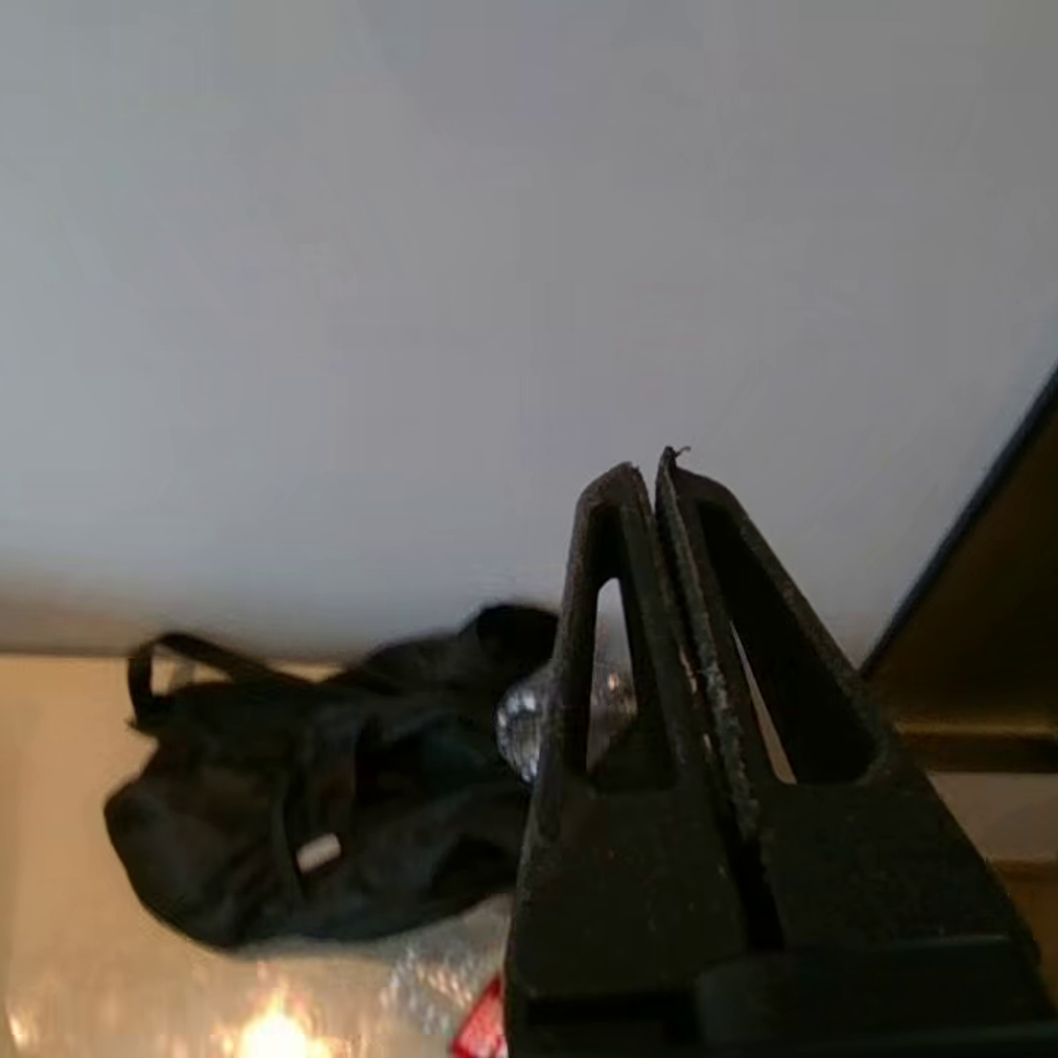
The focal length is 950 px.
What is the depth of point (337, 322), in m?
0.577
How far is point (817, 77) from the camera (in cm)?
45.4
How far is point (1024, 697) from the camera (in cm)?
111.9
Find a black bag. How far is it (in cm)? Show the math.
Position in the image: (316, 817)
Endpoints: (327, 680), (349, 939)
Span in pixels = √((349 − 327)² + (939 − 680)²) = 260 px
Physical span ≈ 21.8 cm
Distance = focal length × physical span / span in pixels = 950 × 21.8 / 260 = 79.7 cm
